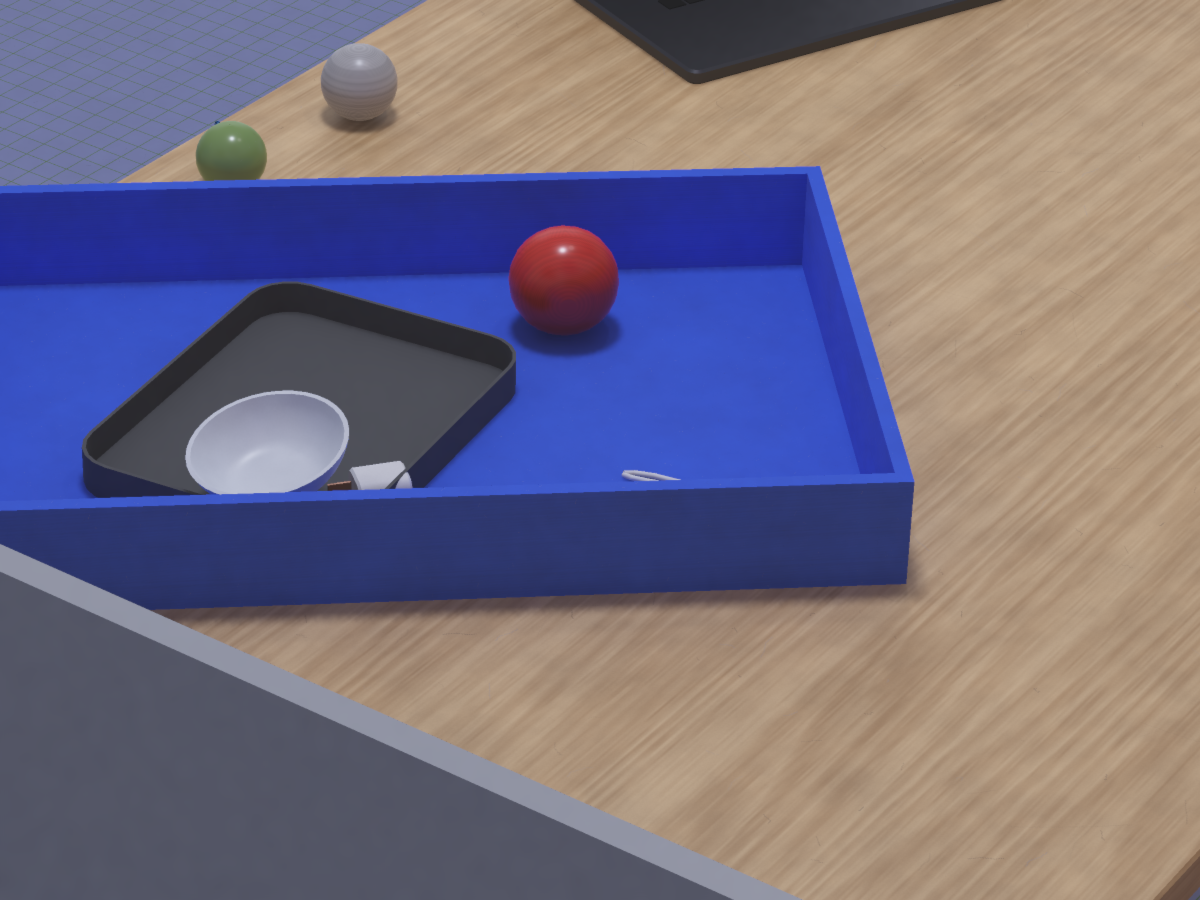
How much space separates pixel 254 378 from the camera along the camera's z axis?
2.63 m

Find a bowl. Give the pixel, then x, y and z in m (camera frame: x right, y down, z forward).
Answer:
[269,444], at (-0.207, -0.003, 2.502)

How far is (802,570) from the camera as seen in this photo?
2.44 metres

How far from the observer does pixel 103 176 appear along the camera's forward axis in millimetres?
4642

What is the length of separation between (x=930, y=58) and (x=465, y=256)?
493mm

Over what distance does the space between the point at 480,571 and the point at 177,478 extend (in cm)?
22.8

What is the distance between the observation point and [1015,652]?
2396 millimetres

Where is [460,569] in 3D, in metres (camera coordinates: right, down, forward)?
(-0.084, 0.072, 2.417)

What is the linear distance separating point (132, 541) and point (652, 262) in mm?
529

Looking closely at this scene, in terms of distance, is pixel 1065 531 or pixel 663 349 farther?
pixel 663 349

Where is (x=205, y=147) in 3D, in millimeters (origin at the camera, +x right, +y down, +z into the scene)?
(-279, -214, 2824)

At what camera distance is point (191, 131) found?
15.555 ft

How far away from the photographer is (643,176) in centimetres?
273.1

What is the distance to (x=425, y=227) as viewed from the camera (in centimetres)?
273.4

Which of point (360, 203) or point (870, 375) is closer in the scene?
point (870, 375)

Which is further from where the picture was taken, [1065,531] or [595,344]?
[595,344]

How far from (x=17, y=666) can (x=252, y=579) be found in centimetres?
24.5

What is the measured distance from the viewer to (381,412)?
102.19 inches
